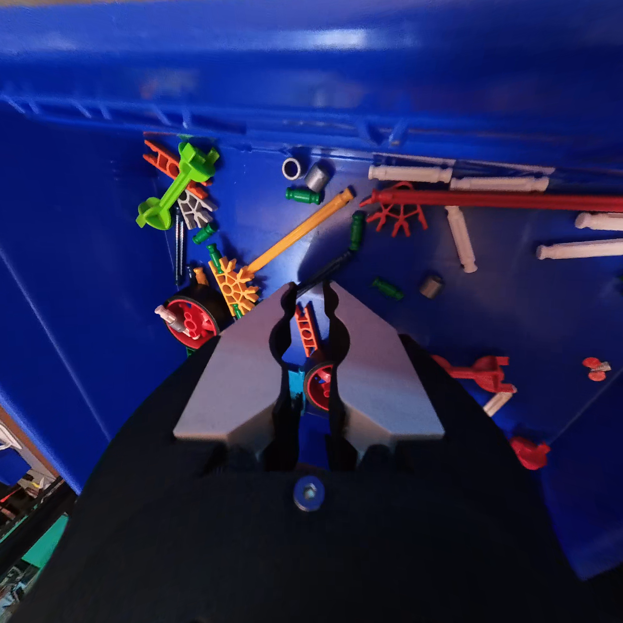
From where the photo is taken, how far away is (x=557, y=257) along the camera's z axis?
110 millimetres

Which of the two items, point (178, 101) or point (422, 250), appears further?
point (422, 250)

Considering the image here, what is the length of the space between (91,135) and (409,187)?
0.145 metres

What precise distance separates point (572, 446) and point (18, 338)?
0.286m

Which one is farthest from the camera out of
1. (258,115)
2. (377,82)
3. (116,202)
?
(116,202)

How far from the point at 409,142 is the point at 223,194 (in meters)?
0.111

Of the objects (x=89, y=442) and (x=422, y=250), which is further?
(x=89, y=442)

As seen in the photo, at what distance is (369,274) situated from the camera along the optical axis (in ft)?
0.469

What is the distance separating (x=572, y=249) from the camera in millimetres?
107

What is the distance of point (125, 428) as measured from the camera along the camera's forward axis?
0.064 meters

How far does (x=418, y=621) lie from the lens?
36 mm

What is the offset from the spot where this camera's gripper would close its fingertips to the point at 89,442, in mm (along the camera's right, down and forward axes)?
(-133, 94, 5)

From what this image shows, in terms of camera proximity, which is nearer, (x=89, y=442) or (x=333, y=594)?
(x=333, y=594)

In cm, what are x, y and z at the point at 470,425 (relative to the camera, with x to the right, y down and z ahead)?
(3.9, 2.8, 6.5)

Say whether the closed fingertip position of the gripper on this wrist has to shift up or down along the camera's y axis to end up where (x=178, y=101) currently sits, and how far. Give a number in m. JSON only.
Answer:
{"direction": "up", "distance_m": 0.027}

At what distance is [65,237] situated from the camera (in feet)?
0.397

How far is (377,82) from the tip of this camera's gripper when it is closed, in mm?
119

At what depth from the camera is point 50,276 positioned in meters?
0.119

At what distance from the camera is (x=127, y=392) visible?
172mm

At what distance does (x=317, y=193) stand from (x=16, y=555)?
2.916ft

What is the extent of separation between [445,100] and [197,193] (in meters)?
0.137

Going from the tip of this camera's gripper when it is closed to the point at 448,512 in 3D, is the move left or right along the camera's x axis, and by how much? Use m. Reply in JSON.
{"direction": "right", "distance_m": 0.024}

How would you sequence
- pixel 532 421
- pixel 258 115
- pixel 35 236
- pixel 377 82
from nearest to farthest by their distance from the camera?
pixel 377 82 < pixel 258 115 < pixel 35 236 < pixel 532 421

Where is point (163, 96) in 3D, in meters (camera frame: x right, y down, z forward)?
(-0.029, -0.042, 0.051)

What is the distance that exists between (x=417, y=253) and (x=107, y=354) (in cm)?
18.2

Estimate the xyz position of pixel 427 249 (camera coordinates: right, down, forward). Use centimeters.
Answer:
(5.7, -3.0, 12.8)

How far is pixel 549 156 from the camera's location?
2.43 inches
